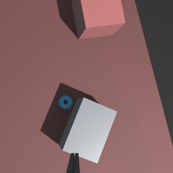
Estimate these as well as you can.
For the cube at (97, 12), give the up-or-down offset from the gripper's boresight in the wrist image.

Up 0.090 m.

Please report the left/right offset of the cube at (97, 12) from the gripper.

Right 0.024 m.

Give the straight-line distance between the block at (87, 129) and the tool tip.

0.156 m.

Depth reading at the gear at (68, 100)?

0.371 m.

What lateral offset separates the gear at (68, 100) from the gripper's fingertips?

Left 0.020 m.

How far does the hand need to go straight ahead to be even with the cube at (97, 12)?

0.210 m.

